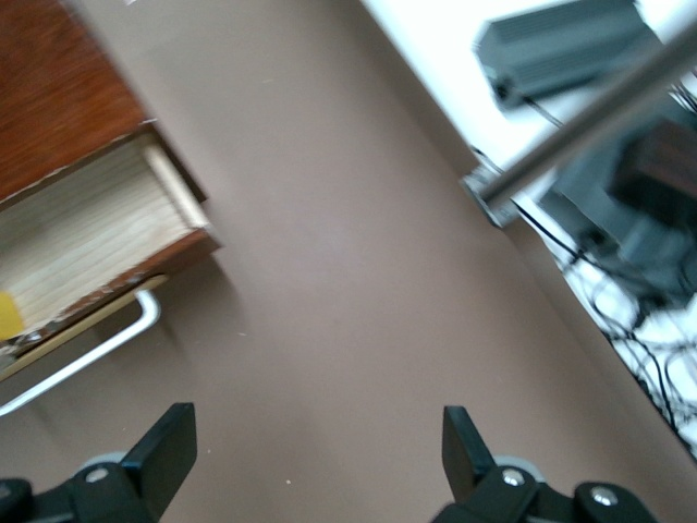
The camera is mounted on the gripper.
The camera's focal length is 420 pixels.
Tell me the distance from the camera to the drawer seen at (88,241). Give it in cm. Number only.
41.5
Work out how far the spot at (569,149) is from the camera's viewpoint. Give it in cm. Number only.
40.4
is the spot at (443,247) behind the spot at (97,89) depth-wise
yes
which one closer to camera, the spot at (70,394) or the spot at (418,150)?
spot at (70,394)
